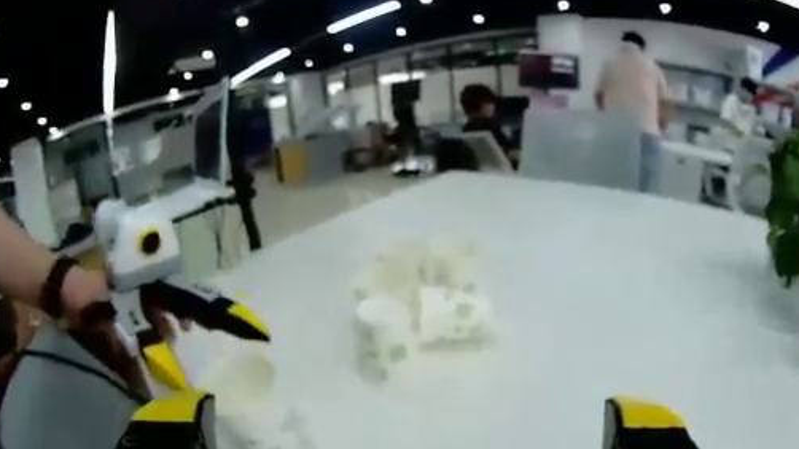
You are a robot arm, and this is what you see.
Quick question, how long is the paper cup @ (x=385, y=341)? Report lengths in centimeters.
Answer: 8.3 cm
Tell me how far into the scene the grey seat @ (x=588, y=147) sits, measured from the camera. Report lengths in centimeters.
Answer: 100.2 cm
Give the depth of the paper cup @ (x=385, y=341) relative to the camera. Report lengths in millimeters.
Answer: 306 mm
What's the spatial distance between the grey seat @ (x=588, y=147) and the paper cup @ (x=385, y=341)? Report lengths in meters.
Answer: 1.047 m
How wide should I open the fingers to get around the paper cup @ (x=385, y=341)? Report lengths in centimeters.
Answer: 5.5 cm
